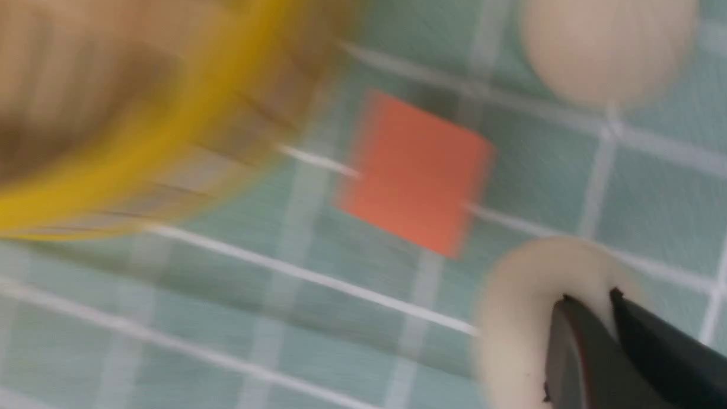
camera-nearest of the spot at pixel (308, 187) and the spot at pixel (201, 86): the spot at pixel (201, 86)
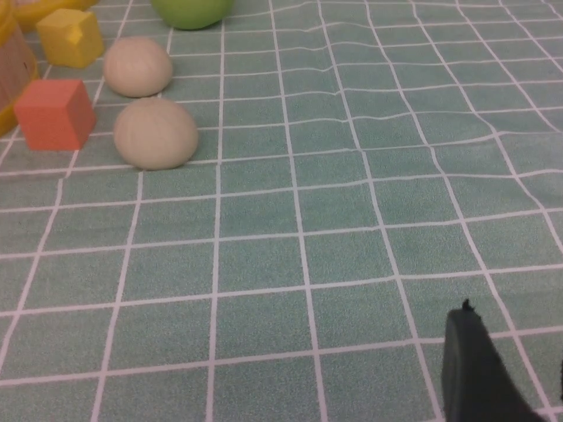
camera-nearest of the spot at pixel (260, 205) and the spot at pixel (553, 68): the spot at pixel (260, 205)
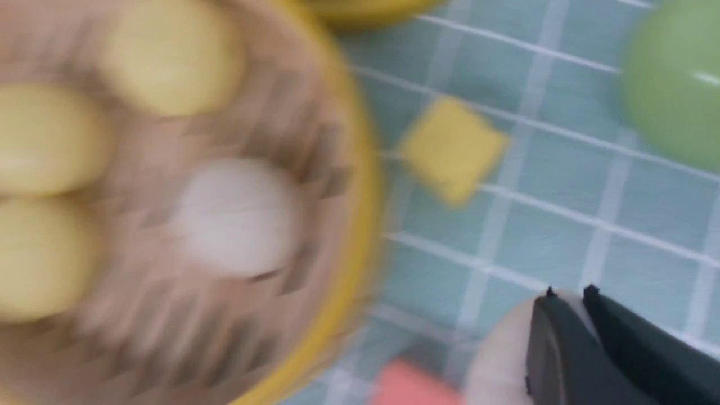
camera-nearest of the spot at pixel (21, 132) and the spot at pixel (386, 50): the spot at pixel (21, 132)
